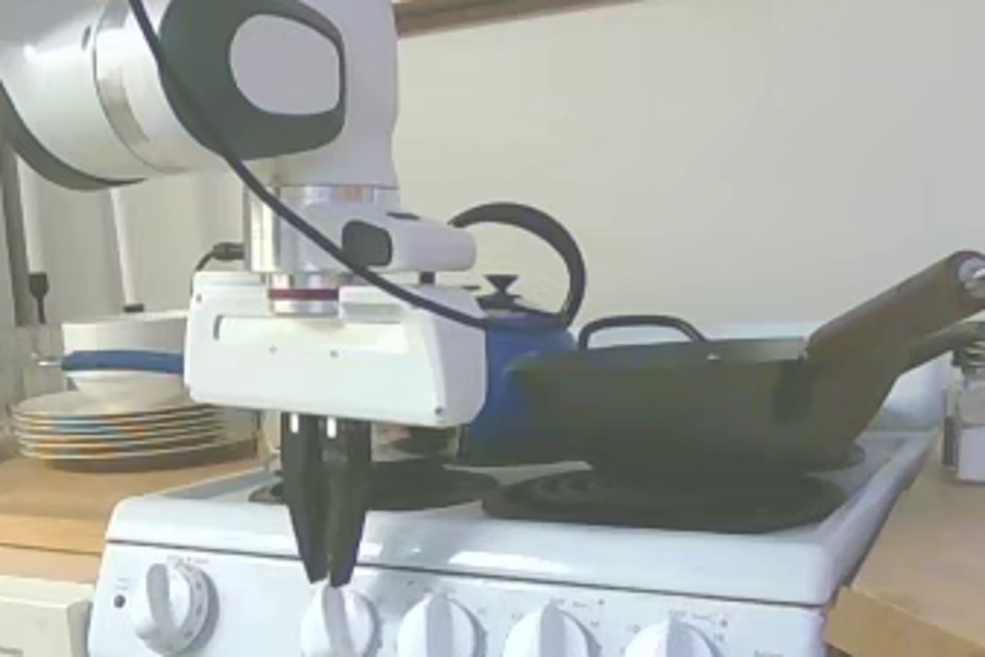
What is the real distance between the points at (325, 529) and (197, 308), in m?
0.154
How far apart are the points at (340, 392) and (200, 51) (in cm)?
19.5
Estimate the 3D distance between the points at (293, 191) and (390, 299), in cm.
7.7
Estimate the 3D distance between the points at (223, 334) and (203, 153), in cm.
16.0
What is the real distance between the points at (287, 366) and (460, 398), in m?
0.113
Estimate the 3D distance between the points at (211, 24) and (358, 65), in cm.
10.2
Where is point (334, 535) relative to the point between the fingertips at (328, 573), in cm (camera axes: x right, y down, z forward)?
0.6, -2.4, -2.0
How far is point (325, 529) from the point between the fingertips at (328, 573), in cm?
3.2
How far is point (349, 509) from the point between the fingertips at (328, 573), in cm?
4.4
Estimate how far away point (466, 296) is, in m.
0.607
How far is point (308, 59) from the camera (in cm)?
55.1
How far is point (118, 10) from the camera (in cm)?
53.5
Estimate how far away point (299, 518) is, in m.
0.665
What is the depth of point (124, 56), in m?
0.525
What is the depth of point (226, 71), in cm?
51.9
